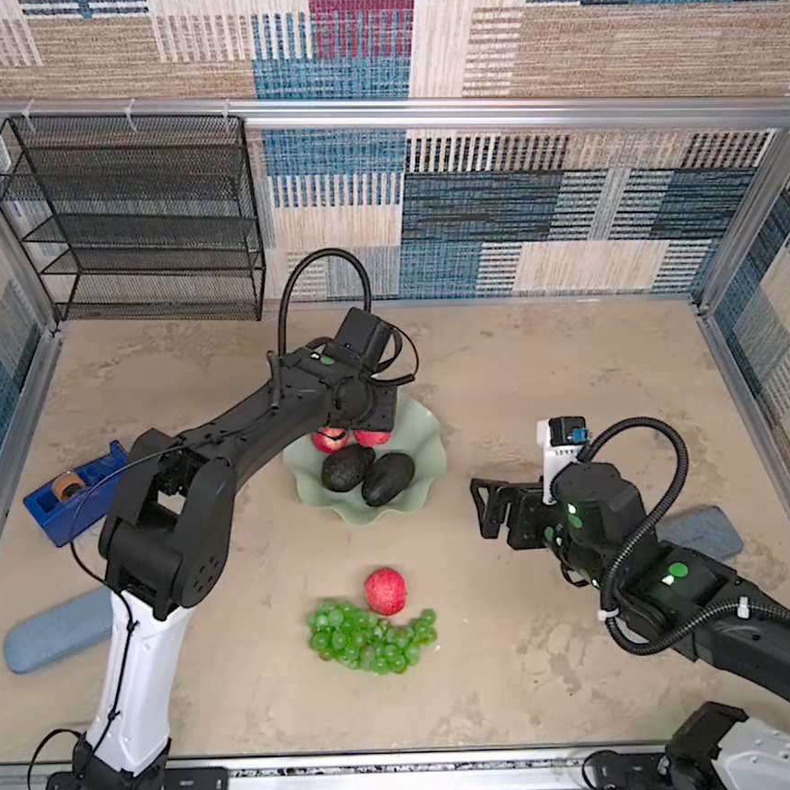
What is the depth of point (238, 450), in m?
0.590
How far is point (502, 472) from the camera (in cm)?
102.1
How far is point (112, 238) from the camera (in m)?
1.165
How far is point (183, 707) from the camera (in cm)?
81.8
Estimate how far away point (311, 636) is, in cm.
85.4
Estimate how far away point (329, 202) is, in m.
1.115
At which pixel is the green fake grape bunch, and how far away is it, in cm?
(348, 632), 82.7 cm
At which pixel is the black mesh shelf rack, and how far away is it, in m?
(125, 216), 1.132 m
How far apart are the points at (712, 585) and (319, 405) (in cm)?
38.5
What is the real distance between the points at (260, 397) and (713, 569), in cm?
42.8
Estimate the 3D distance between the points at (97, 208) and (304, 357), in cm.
58.2
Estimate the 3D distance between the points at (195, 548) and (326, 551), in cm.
41.6
